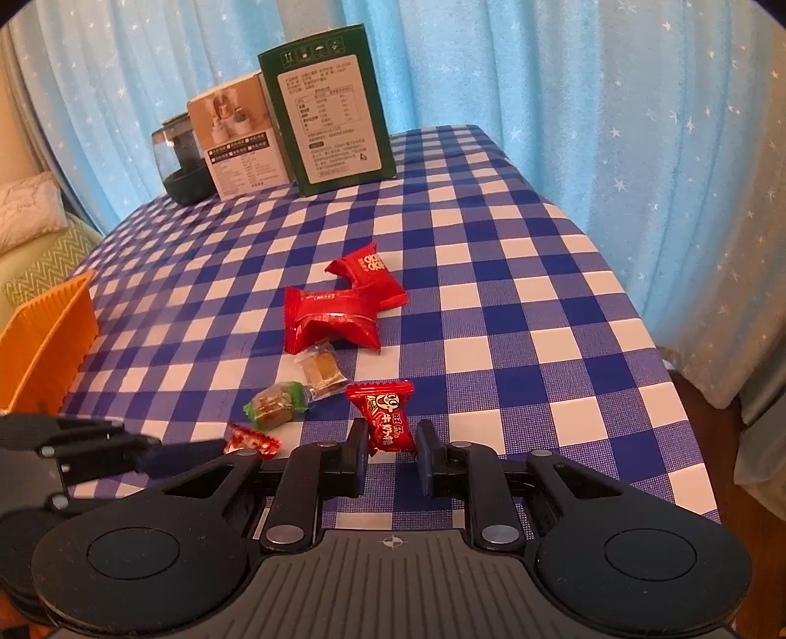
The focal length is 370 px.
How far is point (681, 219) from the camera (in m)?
0.589
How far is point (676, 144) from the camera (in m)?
0.467
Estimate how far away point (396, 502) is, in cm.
16.7
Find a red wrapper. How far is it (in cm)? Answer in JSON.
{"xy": [380, 402], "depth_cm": 14.7}
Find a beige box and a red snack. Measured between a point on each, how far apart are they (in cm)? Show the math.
Beige box: pixel (230, 116), depth: about 42.9 cm
Red snack: pixel (315, 318), depth: about 22.7 cm
Offset in the image plane: about 36.7 cm
Depth offset = 42.9 - 22.7 = 20.2 cm
Distance = sqrt(offset in the image plane^2 + depth offset^2) = sqrt(36.7^2 + 20.2^2) = 41.9 cm
